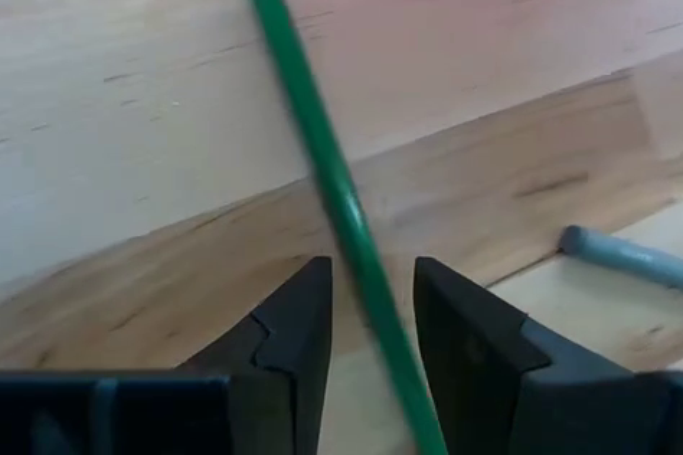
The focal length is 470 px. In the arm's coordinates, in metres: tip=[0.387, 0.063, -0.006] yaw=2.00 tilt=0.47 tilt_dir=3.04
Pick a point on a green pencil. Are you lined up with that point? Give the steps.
Green pencil: pixel (322, 169)
Spot straight below the gripper: (372, 278)
Gap right in the image: about -0.013 m
Gap up in the image: about 0.027 m
Image right, in the arm's axes = (cos(yaw), sin(yaw)) = (cos(2.00), sin(2.00)) = (-0.416, 0.909)
Image up, in the arm's axes = (-sin(yaw), cos(yaw)) = (-0.909, -0.416)
Move = gap right * image right + gap up * image up = -0.013 * (-0.416, 0.909) + 0.027 * (-0.909, -0.416) = (-0.019, -0.023) m
Target = tip + move = (0.387, 0.063) + (-0.019, -0.023) = (0.368, 0.040) m
Distance to move = sqrt((-0.019)^2 + (-0.023)^2) = 0.030 m
Lined up (within 0.02 m)? 0.030 >= 0.02, so no
